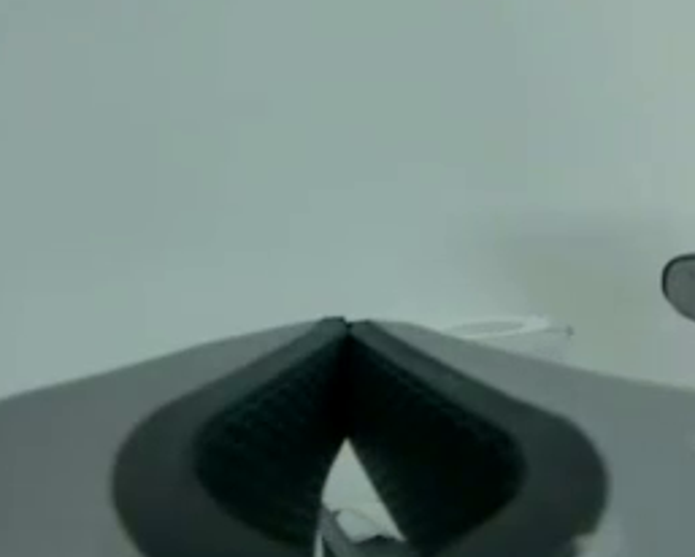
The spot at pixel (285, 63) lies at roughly 24.6 centimeters from the camera.
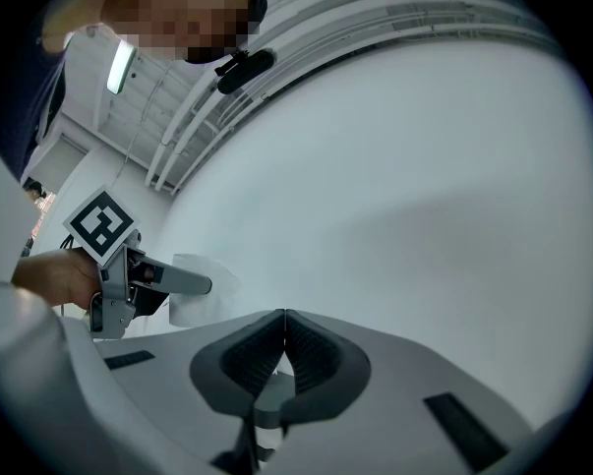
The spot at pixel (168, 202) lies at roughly 158.3 centimeters from the camera.
